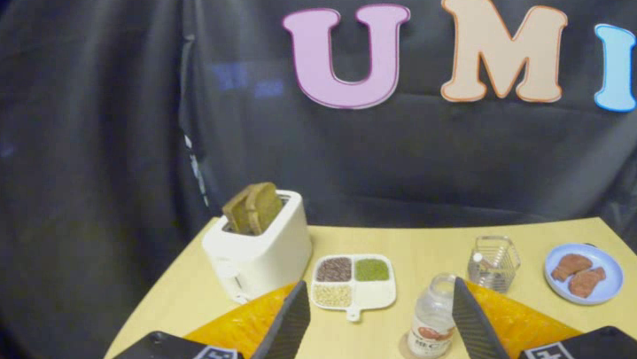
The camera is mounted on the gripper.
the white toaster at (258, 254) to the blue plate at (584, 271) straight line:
62.5 cm
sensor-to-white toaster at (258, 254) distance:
40.6 cm
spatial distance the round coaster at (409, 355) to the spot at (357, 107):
60.4 cm
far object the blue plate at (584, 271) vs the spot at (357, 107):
The spot at (357, 107)
